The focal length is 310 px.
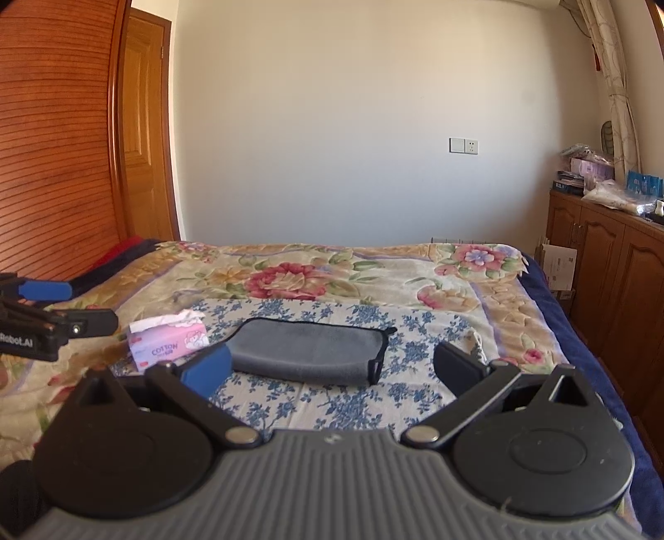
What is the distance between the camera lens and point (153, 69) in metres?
1.465

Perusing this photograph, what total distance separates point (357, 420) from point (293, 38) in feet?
6.430

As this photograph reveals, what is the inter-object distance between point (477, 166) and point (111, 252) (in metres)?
1.831

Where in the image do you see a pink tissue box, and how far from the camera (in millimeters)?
(167, 340), 482 millimeters

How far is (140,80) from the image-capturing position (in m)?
1.403

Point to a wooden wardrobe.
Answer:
(53, 136)

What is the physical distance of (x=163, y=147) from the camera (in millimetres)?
1750

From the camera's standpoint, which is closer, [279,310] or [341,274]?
[279,310]

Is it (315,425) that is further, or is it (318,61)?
(318,61)

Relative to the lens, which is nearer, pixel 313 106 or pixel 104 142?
pixel 104 142

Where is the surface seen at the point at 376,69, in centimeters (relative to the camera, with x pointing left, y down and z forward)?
(-23.9, -114.3, 145.9)

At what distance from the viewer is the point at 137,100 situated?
142.9 centimetres

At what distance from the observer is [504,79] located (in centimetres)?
130.8

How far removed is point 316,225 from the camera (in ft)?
6.137

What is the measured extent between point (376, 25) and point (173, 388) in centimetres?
196.0

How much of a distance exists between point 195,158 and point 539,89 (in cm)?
225.4

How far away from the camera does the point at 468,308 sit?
27.12 inches

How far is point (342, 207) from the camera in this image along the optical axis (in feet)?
5.890

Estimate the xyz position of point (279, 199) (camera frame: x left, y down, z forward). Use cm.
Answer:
(34.1, -45.0, 185.5)
